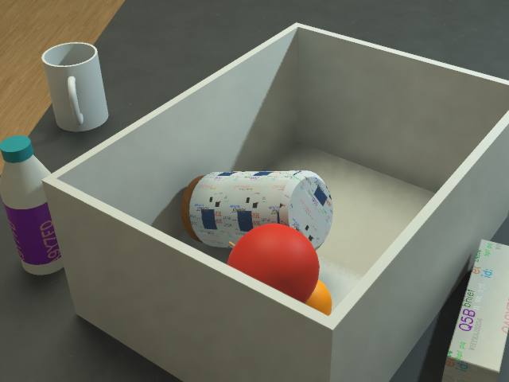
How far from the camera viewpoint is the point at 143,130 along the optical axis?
0.696 meters

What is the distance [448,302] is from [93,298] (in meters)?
0.356

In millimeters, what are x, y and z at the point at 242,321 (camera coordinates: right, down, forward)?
(-9, 99, 538)

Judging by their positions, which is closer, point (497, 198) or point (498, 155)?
point (498, 155)

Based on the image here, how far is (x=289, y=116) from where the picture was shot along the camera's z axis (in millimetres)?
924

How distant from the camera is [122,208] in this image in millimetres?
713

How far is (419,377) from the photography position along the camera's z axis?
64.9 cm

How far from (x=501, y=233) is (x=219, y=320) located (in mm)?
400

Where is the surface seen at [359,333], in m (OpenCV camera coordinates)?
(0.078, 0.105, 0.524)

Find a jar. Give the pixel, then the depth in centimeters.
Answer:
[255, 204], 68.8 centimeters

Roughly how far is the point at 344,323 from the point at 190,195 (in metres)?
0.315

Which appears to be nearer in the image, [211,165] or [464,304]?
[464,304]

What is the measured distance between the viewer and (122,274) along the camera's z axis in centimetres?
62.0

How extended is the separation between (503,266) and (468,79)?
8.00 inches

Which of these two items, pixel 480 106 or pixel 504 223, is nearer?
pixel 480 106

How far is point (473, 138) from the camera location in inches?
31.19

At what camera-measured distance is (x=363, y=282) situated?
1.672 ft

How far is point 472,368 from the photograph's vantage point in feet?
2.010
